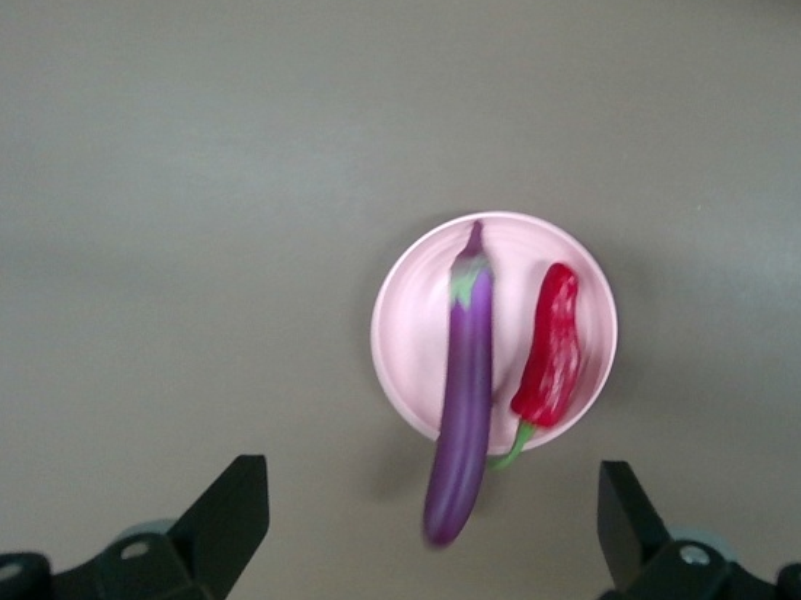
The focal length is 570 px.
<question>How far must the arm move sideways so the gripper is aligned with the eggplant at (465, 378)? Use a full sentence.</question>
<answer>The left/right displacement of the eggplant at (465, 378) relative to the tool tip is 0.7 cm right.</answer>
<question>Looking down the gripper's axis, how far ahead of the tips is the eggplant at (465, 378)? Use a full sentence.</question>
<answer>For the fingertips to be even with the eggplant at (465, 378), the arm must advance 27.4 cm.</answer>
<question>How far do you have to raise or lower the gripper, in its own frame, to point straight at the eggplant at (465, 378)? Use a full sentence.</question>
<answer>The TCP, moving up or down in gripper coordinates to center on the eggplant at (465, 378), needs to go 3.8 cm down.</answer>
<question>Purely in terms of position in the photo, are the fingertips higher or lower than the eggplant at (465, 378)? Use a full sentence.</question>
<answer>In the photo, the fingertips appear lower than the eggplant at (465, 378).</answer>
